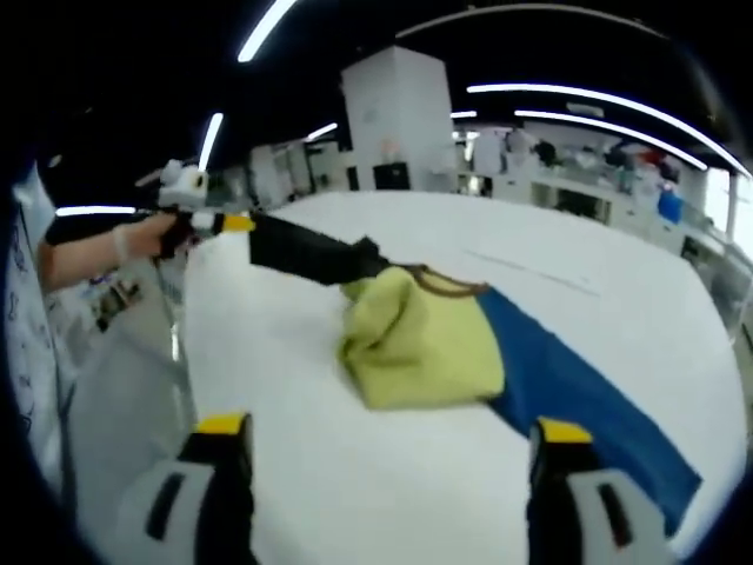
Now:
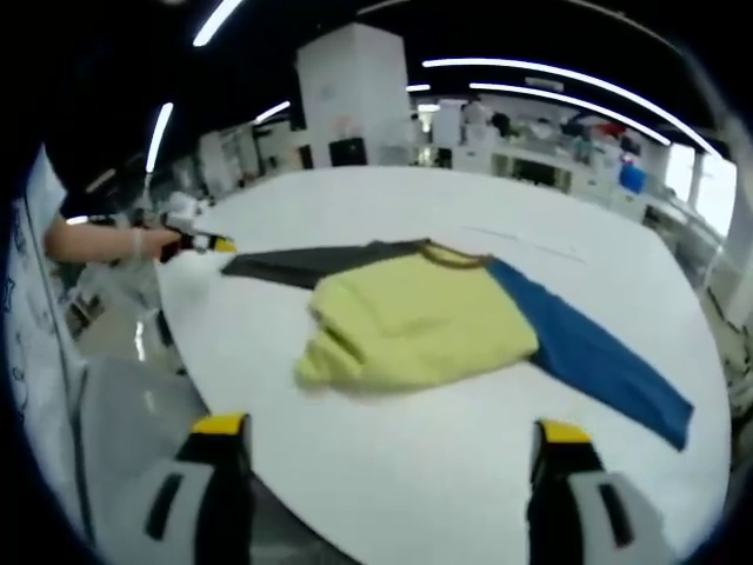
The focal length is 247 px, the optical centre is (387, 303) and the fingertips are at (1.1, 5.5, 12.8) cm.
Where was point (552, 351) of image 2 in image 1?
[523, 396]
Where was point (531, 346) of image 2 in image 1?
[502, 386]
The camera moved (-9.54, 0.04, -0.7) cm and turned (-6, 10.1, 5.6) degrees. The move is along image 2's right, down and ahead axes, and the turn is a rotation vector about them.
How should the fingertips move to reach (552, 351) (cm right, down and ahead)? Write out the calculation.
In image 1: (523, 396)
Lens distortion: too large to triangulate
Depth ~ 24.6 cm
Right of the camera ~ 19.9 cm
Down from the camera ~ 5.8 cm
Offset = (right, down, depth) - fingertips = (19.9, 5.8, 24.6) - (1.1, 5.5, 12.8) = (18.8, 0.3, 11.8) cm
Is that point where the fingertips would close? no
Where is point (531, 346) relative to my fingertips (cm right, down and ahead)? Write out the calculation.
In image 1: (502, 386)
Lens distortion: too large to triangulate
Depth ~ 25.2 cm
Right of the camera ~ 16.9 cm
Down from the camera ~ 5.1 cm
Offset = (right, down, depth) - fingertips = (16.9, 5.1, 25.2) - (1.1, 5.5, 12.8) = (15.8, -0.4, 12.4) cm
Is that point where the fingertips would close? no
